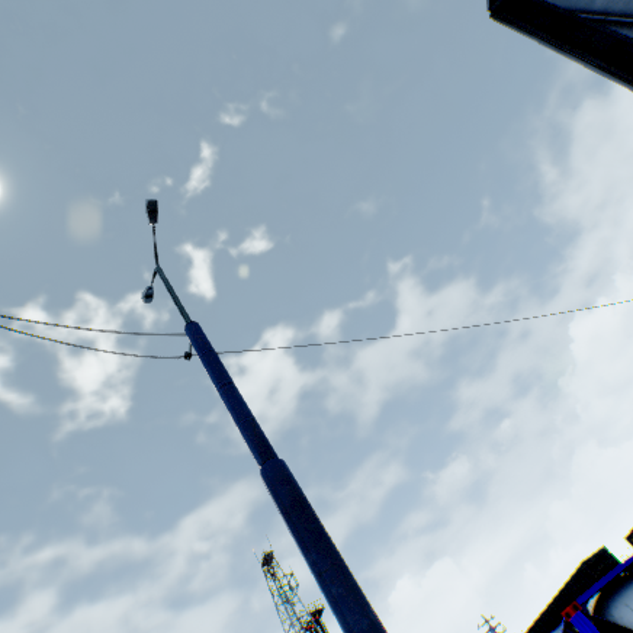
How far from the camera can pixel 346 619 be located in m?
3.86

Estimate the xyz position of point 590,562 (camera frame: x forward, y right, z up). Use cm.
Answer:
(3011, 1707, -1525)

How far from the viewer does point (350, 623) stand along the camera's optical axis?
3.82m

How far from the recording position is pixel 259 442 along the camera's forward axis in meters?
5.15

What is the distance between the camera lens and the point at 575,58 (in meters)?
9.33

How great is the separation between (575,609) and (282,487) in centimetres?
613

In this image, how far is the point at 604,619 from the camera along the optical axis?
7.69 metres

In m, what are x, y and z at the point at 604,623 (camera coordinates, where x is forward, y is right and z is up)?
(7.70, 4.57, -4.84)

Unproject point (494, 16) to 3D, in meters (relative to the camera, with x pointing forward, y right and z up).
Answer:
(10.67, 4.19, 7.13)

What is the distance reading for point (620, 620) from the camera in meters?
7.88

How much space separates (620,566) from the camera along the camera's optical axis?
8575 mm

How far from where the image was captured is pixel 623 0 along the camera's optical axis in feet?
28.9

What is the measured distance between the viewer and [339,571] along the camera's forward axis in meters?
4.10
